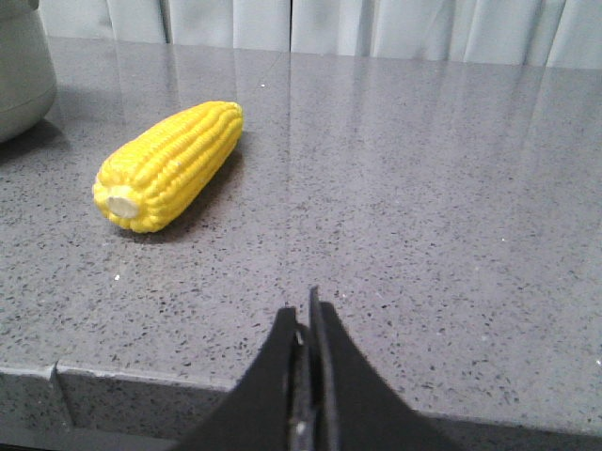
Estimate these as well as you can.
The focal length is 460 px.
Report the horizontal and vertical correction that brings the gripper in line with the corn located at [153, 176]. Give it in m. No need to be exact. -> 0.08 m left, 0.00 m up
Along the approach axis, how far is the corn located at [153, 176] ahead of the jaws? Give it in m. No need to be exact. -> 0.14 m
